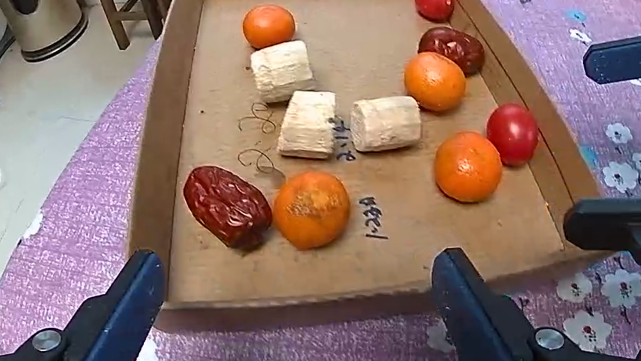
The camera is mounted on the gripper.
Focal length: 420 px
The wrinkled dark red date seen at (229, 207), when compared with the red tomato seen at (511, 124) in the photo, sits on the left.
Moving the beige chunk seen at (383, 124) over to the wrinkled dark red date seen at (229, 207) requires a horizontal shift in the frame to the left.
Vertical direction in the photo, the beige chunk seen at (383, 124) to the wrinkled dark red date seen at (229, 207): down.
